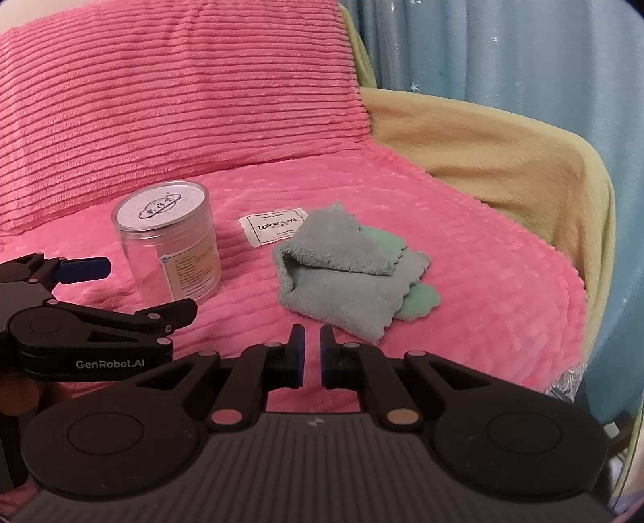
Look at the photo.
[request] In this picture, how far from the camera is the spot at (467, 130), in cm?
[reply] 42.0 cm
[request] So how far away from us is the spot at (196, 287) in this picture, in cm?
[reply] 23.6 cm
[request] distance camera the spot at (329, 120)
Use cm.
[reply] 60.0 cm
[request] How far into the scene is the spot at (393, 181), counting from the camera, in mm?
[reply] 473 mm
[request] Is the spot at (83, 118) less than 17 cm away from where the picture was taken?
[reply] no
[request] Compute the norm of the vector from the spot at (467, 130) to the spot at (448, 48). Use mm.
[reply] 356 mm
